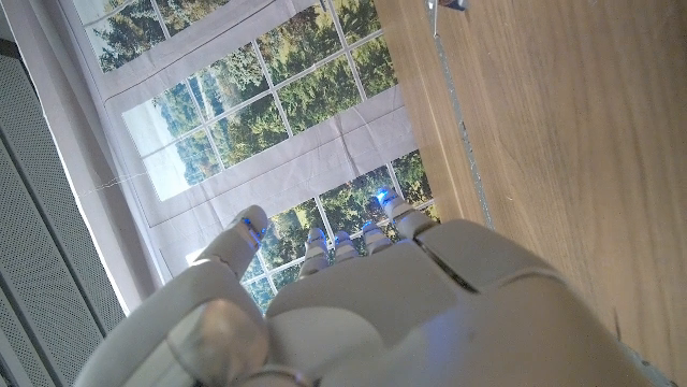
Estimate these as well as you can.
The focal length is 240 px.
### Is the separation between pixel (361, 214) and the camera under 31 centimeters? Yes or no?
No.

